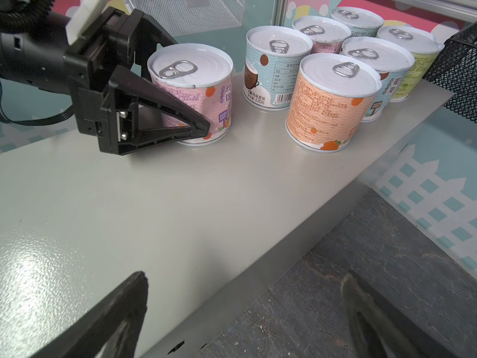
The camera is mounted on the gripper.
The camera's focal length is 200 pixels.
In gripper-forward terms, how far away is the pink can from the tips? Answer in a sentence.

Depth-wise, along the approach, the pink can lies in front of the fingers by 0.112 m.

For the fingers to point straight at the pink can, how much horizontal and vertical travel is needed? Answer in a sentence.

To face the pink can head-on, the hand should translate 0.040 m left and 0.069 m up.

